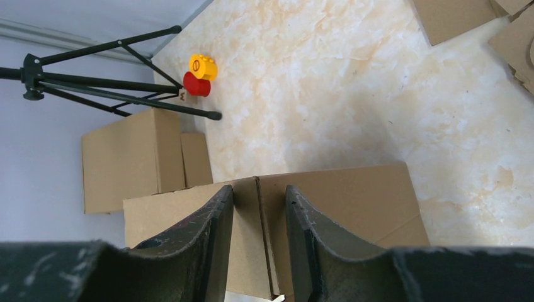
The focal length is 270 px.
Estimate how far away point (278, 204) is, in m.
0.142
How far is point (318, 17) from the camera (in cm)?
40.2
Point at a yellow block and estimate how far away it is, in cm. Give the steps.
Location: (203, 66)
Edges: (202, 78), (204, 55)
Apparent span = √((204 - 202)² + (78 - 55)²) = 23 px
Physical span ≈ 4.7 cm
Depth = focal length × physical span / apparent span = 270 × 4.7 / 23 = 55.2 cm
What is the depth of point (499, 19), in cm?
26.7
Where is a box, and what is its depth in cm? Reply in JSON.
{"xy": [134, 163], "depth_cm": 52.6}
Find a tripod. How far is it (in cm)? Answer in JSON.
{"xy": [41, 82], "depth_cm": 44.2}
